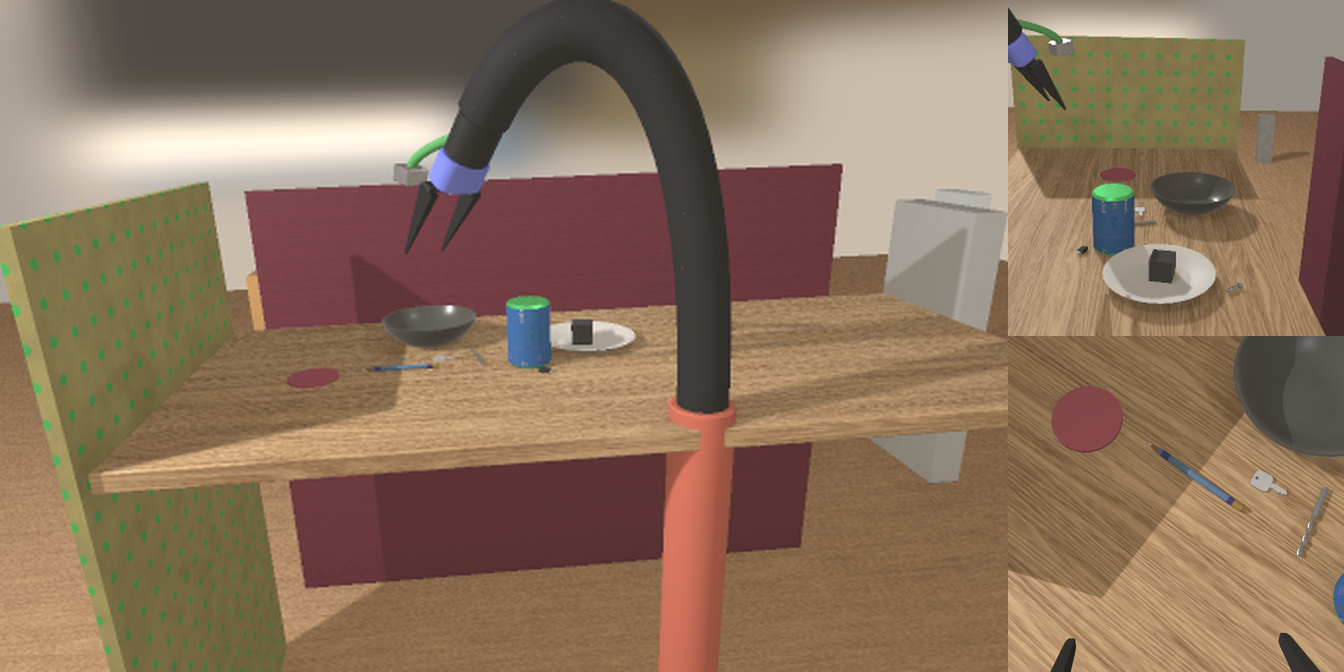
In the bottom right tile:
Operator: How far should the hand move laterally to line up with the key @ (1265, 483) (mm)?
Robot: 124 mm to the right.
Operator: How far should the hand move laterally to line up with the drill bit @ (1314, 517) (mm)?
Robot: 171 mm to the right.
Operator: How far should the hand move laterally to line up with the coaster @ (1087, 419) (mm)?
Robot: 78 mm to the left.
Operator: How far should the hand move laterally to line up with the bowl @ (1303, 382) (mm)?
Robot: 180 mm to the right.
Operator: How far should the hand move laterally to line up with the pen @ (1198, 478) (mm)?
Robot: 50 mm to the right.
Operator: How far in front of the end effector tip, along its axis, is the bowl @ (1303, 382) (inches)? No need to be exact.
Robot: 12 in.
